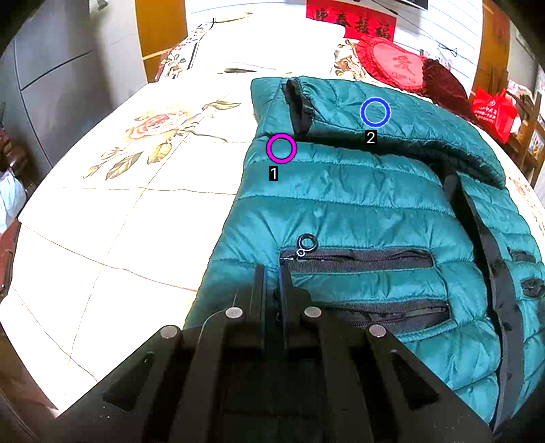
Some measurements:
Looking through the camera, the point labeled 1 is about 0.19 m away.
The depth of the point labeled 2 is 0.19 m.
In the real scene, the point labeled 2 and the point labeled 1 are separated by 0.11 m, point to point.
